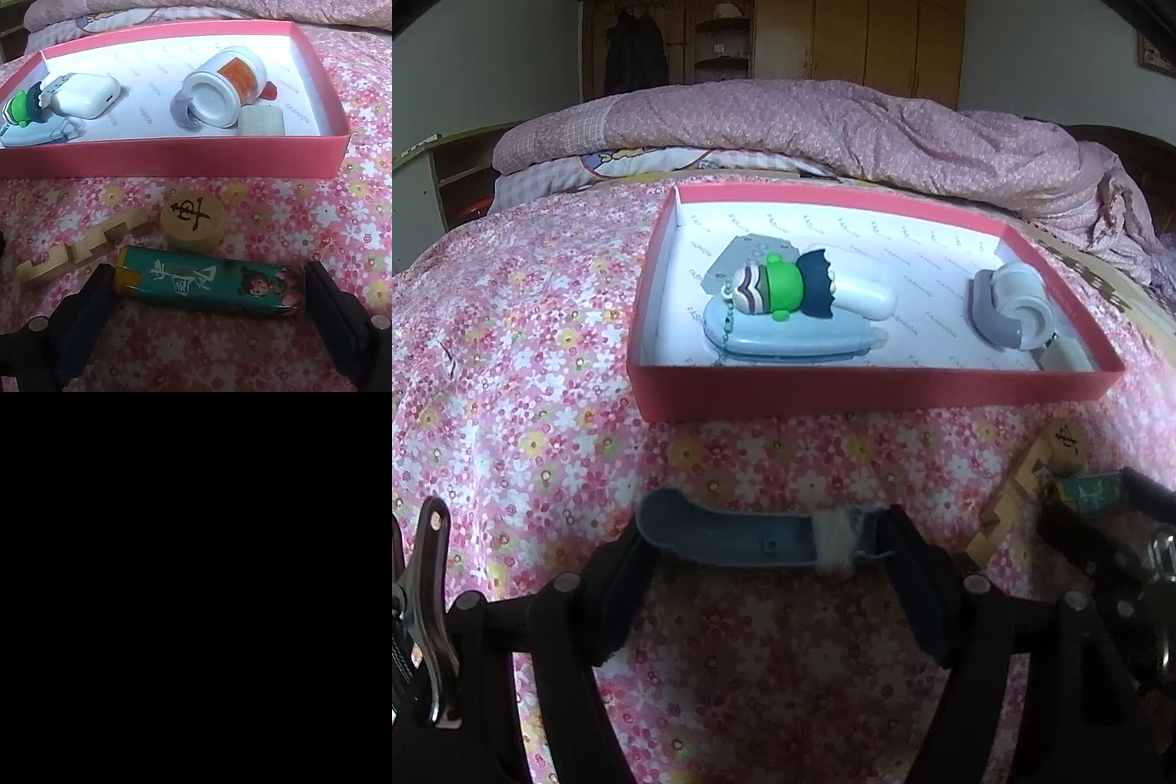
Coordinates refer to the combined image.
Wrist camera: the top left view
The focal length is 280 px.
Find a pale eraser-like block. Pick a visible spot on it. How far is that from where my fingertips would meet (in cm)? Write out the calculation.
Where the fingertips would meet: pixel (212, 269), depth ≈ 12.9 cm
Pale eraser-like block: pixel (263, 121), depth ≈ 14.2 cm
Forward = object depth - fingertip depth = 14.2 - 12.9 = 1.3 cm
Right of the fingertips ≈ 2.7 cm
Down from the fingertips ≈ -7.4 cm
Total distance = √(forward² + right² + down²) = √(1.3² + 2.7² + (-7.4)²) = 8.0 cm
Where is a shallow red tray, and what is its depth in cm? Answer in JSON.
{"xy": [146, 164], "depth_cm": 14.6}
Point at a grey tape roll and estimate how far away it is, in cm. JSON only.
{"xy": [181, 111], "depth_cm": 17.0}
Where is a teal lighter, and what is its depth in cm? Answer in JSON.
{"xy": [210, 286], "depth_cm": 10.4}
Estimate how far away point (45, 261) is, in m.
0.119
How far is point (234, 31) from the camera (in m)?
0.240
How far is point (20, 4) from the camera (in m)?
0.991
